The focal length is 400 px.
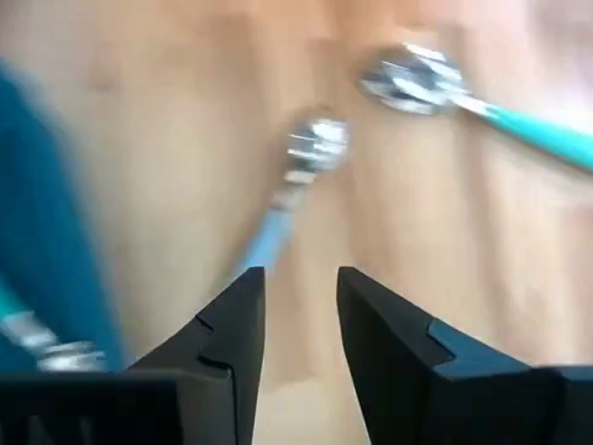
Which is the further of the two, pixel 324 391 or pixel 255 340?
pixel 324 391

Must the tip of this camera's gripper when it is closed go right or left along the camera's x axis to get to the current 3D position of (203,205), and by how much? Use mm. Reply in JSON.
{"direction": "left", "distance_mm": 57}

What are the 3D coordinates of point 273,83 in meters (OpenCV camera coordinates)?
(-0.013, -0.080, 0.231)

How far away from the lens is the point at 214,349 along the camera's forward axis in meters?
0.06

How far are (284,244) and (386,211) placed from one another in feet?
0.21

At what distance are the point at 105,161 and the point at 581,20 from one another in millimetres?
309

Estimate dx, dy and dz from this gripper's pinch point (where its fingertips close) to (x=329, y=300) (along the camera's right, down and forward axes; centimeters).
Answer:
(1.5, 2.9, 13.2)

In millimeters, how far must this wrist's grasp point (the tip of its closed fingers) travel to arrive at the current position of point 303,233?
128

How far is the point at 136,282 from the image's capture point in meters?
0.22

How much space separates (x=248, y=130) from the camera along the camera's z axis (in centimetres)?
22.9

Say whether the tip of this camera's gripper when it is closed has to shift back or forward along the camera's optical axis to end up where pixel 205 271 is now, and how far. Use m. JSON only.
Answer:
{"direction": "forward", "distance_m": 0.118}

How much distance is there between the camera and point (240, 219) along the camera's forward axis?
23.0 cm

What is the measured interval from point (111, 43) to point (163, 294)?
0.465 feet

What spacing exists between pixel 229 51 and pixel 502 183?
0.610ft

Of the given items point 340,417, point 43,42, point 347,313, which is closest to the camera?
point 347,313

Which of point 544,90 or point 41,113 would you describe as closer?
point 41,113

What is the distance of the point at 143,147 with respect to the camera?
0.22m

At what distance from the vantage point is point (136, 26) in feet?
0.71

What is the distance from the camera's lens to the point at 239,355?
62mm

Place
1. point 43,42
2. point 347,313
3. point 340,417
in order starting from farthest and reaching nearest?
point 340,417
point 43,42
point 347,313

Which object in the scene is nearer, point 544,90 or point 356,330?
point 356,330

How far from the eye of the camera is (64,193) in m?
0.21

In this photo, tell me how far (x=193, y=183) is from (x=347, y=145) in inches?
3.66

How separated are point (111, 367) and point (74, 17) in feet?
0.63

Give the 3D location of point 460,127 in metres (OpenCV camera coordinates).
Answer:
(0.101, -0.058, 0.253)

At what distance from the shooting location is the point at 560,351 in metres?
0.27

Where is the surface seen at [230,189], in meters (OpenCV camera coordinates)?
(-0.038, -0.019, 0.228)
